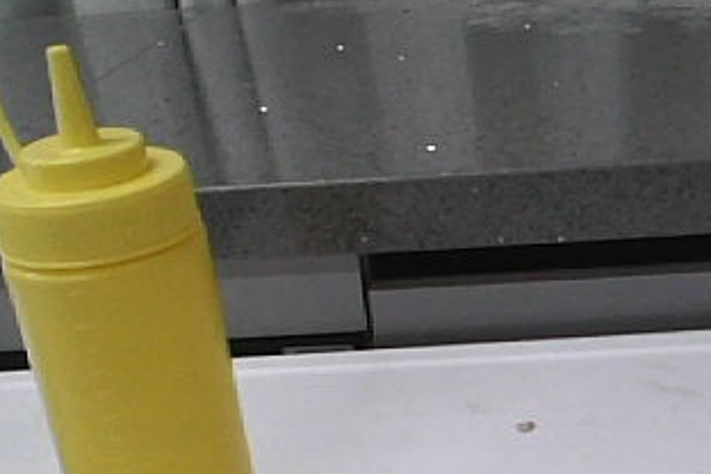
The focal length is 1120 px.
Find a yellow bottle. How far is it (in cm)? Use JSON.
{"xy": [94, 213], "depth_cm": 32.7}
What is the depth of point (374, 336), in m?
0.617
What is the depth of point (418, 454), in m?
0.502
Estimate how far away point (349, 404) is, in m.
0.551
